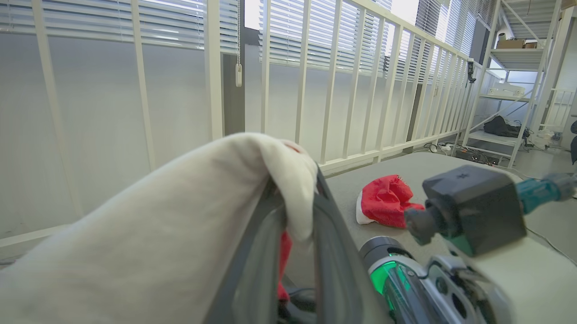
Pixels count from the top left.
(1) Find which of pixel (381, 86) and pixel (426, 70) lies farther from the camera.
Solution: pixel (426, 70)
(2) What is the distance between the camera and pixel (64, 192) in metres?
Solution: 0.69
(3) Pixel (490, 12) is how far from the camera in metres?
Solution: 2.57
